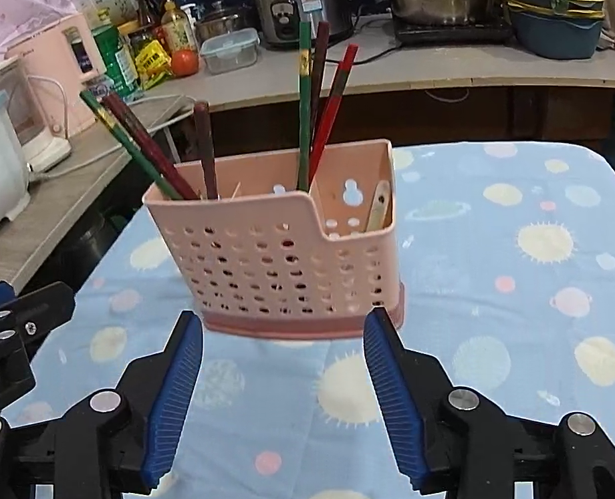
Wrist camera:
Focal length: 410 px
Which is farther from the spot the photo was taken from, the point at <515, 65> or the point at <454, 437>? Return JSON. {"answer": "point at <515, 65>"}
Report the depth value at the point at <142, 457>. Report lengths in centimeters. Return JSON. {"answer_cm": 6.6}
In this picture, how far from the camera is the point at <462, 47>? Report lengths in centimeters. Return JSON. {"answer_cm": 79.7}
Given the point at <603, 369> and the point at <432, 198>, return the one farther from the camera. Return JSON. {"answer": "point at <432, 198>"}
What's the distance from my viewpoint to the point at <428, 60>? Report lengths in centimeters. Return JSON. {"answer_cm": 75.6}
